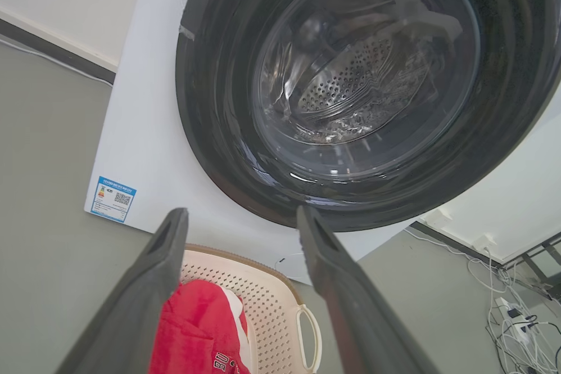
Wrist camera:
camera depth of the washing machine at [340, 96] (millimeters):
423
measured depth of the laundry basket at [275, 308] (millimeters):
547
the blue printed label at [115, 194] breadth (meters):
0.070
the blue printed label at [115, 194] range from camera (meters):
0.542
